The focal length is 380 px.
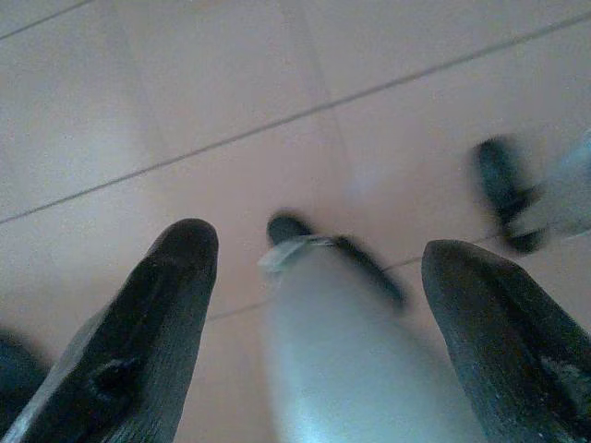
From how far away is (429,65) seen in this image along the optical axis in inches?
23.52

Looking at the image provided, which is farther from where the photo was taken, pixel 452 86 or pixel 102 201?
pixel 102 201

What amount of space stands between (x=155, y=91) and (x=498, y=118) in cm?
58.0

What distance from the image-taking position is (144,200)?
69.6 cm

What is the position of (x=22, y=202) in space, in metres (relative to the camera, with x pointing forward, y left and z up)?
(0.725, 0.529, 0.029)

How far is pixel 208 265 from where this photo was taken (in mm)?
90

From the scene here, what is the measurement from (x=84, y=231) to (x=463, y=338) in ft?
2.556

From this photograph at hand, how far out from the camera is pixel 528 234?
61.6cm

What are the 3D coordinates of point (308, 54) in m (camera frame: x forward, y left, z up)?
(0.613, -0.022, 0.267)

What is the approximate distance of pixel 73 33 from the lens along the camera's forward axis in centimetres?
65.7

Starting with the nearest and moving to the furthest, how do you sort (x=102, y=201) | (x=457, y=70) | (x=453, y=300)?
1. (x=453, y=300)
2. (x=457, y=70)
3. (x=102, y=201)

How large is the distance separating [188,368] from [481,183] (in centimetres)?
64.4

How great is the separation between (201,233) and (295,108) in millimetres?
565

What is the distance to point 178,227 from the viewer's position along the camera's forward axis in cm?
10.2

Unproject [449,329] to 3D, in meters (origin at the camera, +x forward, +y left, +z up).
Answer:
(0.087, -0.036, -0.026)

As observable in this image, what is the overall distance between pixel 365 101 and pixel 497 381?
597mm

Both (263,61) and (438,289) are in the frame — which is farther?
(263,61)

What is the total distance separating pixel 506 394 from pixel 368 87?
60.5cm

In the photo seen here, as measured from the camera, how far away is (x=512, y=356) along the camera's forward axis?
0.066 m

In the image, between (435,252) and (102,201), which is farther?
(102,201)

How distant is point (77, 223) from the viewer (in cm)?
72.0

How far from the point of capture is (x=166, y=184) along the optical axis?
686 mm

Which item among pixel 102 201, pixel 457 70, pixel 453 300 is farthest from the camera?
pixel 102 201
